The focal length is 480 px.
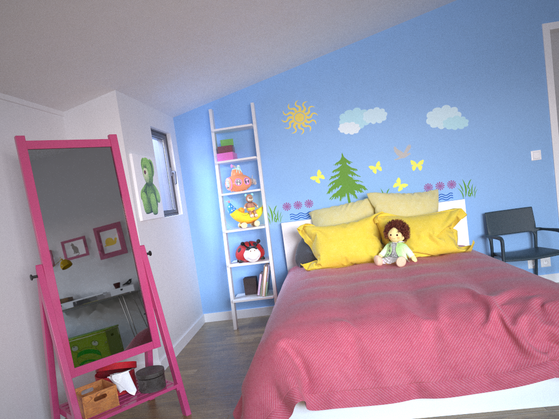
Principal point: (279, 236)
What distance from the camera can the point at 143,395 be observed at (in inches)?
94.1

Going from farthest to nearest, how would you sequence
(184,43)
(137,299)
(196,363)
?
(196,363) → (184,43) → (137,299)

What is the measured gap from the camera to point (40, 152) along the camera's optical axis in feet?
7.45

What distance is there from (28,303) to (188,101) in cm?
209

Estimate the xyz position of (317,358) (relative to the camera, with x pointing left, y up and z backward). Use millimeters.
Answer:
(-168, -537, -2115)

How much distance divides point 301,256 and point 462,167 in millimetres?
1569

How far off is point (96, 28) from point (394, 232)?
2206 millimetres

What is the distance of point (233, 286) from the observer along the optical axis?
407cm

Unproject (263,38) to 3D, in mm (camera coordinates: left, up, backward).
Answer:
(104, 1277, -3122)

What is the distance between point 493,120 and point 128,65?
9.61ft

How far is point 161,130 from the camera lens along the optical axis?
12.7 feet

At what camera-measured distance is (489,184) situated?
4.07 meters

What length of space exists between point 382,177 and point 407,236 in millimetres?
923

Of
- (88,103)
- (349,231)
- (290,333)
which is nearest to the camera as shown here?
(290,333)

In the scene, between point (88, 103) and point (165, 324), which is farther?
point (88, 103)

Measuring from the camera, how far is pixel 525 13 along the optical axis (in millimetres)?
3912

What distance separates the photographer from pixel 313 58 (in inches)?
160

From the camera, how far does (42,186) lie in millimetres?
2255

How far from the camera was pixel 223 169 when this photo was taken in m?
4.24

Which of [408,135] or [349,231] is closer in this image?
[349,231]

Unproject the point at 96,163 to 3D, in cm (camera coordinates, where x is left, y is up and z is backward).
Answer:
(93, 37, -245)

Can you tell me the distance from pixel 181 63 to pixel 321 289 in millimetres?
1643
